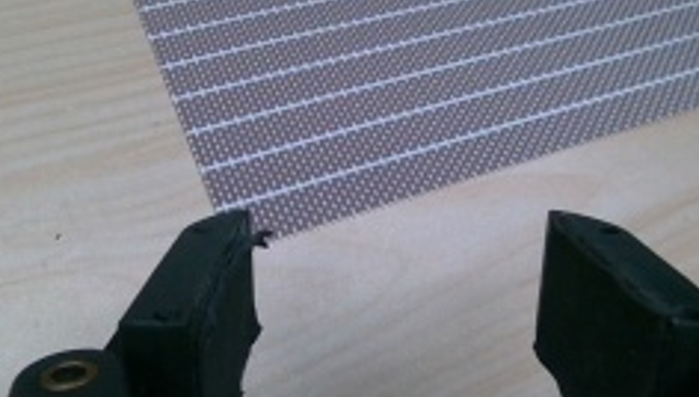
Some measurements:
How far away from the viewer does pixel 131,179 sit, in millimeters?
160 mm

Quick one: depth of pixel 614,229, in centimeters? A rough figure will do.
10 cm

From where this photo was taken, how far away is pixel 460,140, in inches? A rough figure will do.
7 in

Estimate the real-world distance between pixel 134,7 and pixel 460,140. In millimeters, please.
105 mm

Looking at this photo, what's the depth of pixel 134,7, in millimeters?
195 mm

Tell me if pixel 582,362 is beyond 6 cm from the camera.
Yes

